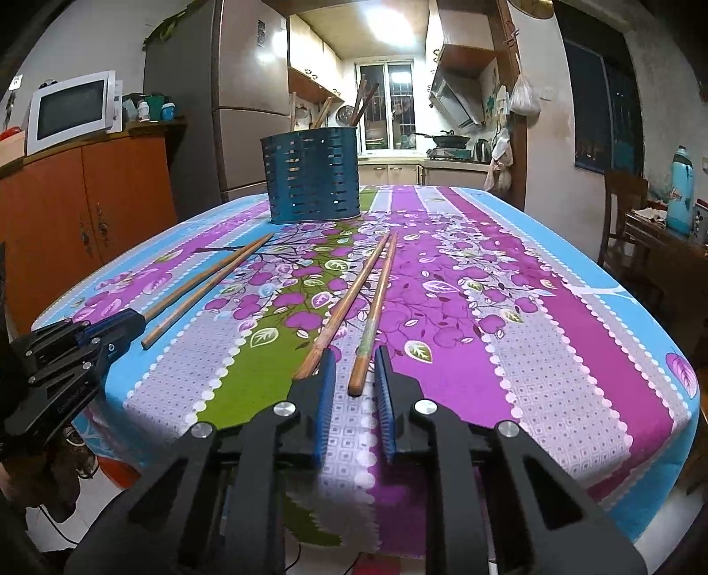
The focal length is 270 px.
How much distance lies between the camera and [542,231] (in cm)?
32.9

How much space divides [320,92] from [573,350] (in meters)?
3.237

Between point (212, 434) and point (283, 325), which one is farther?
point (283, 325)

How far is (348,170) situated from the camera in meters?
0.361

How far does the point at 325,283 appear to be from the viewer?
21.4 centimetres

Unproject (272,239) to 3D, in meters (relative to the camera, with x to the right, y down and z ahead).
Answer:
(-0.105, -0.067, 0.330)

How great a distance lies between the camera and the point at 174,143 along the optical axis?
87.5 centimetres

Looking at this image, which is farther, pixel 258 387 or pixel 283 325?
pixel 283 325

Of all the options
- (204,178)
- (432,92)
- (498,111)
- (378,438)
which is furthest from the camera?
(432,92)

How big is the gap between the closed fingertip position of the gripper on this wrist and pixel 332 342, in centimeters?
2.6

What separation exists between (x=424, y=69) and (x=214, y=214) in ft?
11.799

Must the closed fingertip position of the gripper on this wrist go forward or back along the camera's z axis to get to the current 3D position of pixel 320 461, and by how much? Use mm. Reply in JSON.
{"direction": "back", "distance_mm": 64}

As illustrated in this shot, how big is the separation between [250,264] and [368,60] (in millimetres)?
3890

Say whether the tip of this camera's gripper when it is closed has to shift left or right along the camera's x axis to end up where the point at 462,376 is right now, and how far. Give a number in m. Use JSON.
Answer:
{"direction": "right", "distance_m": 0.050}

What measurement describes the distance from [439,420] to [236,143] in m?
1.158

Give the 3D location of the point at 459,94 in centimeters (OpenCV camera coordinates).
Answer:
(87.3, -165.1, 170.1)

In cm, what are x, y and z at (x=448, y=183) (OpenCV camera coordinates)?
(59.7, -69.8, 157.4)

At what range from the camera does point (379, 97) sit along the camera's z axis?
117.08 inches

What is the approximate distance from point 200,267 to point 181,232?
282mm

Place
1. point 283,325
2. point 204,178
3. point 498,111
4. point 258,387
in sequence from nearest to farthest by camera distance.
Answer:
point 258,387 < point 283,325 < point 204,178 < point 498,111

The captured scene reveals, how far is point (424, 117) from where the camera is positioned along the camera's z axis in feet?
9.647

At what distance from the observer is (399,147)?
328.6 cm

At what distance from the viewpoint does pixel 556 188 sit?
1178mm

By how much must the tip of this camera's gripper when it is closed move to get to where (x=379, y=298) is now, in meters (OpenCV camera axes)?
(0.015, -0.032, 0.052)

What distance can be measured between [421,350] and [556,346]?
8.5 cm

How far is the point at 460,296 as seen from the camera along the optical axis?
0.603 ft

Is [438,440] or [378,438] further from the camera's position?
[378,438]
